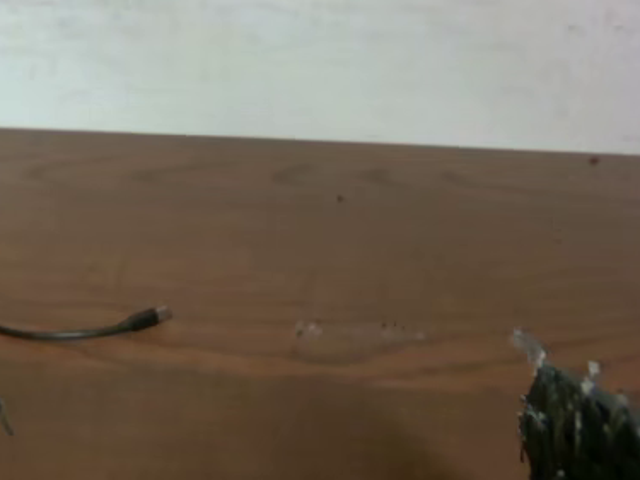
> What is the distance between the camera and the surface at (567,81)? Round it.
0.59 m
> does the camera sit more than 0.2 m from the surface at (243,328)
Yes or no?
Yes
> the camera and the surface at (250,99) more than 0.3 m apart? Yes or no?
Yes
> Calculate the distance from the surface at (250,99) to the surface at (321,123). Round it.
0.08 m
